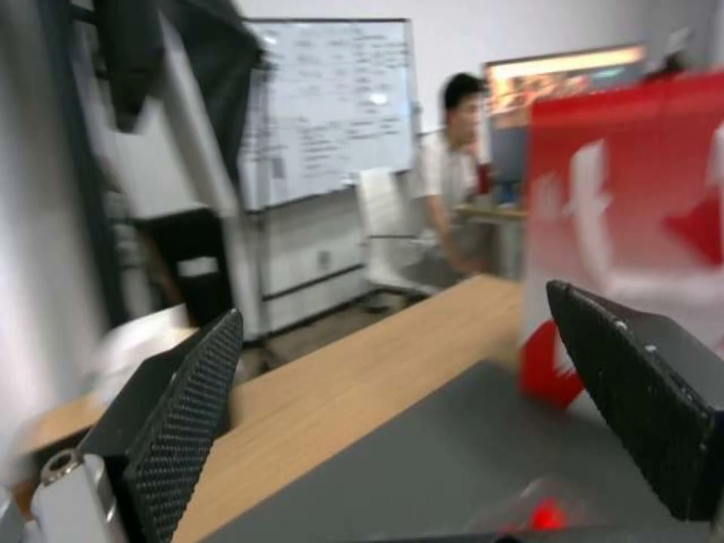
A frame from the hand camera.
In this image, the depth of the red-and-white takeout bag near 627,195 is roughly 346 millimeters.
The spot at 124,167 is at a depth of 2130 millimeters.
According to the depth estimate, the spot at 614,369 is 89 millimeters from the camera.
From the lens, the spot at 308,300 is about 2814 millimeters away.
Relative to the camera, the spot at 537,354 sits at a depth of 469 millimeters.
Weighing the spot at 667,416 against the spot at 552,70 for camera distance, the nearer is the spot at 667,416.
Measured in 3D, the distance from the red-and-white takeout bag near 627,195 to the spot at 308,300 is 2561 millimeters.
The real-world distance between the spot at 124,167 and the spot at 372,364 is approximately 2142 millimeters.
